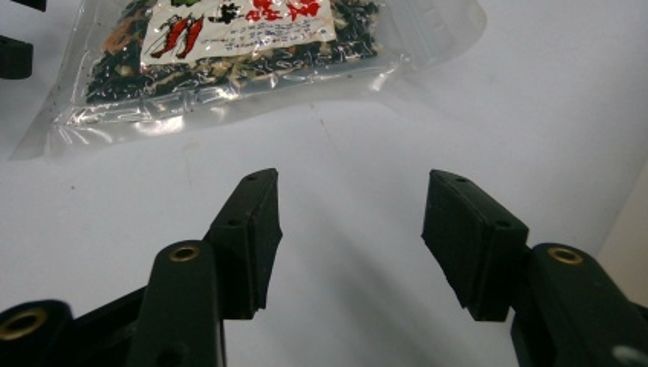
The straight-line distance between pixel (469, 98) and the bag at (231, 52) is 137 millimeters.
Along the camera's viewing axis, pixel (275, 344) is 125 millimeters out.
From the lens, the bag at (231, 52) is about 195 millimeters away.
